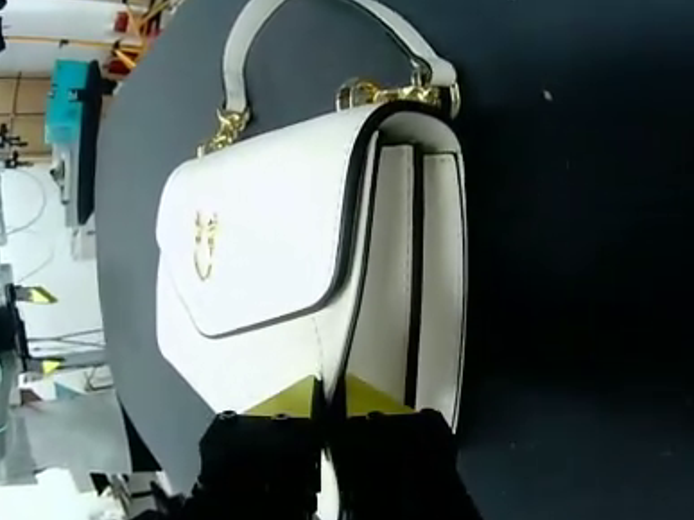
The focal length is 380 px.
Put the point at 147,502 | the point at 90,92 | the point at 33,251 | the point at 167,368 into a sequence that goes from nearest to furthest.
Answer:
1. the point at 167,368
2. the point at 90,92
3. the point at 33,251
4. the point at 147,502

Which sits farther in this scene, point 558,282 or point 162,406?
point 162,406

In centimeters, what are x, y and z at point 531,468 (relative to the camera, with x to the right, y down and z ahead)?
(7.4, 8.4, 12.1)

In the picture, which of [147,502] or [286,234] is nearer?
[286,234]

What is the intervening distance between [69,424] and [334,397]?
156.8cm

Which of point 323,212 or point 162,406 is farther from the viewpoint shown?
point 162,406

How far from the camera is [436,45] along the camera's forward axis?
138 millimetres

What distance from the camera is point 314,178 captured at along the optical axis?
0.351ft

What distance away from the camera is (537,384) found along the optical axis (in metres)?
0.12

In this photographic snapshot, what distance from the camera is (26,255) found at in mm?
2118

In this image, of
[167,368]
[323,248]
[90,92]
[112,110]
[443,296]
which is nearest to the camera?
[323,248]

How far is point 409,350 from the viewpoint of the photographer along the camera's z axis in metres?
0.12

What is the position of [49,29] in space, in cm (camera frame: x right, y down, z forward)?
(-261.2, -198.8, 208.6)

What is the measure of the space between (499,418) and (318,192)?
110 millimetres

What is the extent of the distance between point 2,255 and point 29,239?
27.0 centimetres

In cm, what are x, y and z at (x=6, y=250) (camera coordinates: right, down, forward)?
(-252.3, -1.6, 197.4)

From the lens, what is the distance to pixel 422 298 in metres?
0.12

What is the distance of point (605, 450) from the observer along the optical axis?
10.1cm

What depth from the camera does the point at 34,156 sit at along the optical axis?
2237 millimetres

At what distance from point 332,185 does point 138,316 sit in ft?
1.69

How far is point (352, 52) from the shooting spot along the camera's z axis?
17.1 cm

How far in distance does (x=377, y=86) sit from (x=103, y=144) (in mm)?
818

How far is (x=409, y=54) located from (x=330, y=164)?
73mm
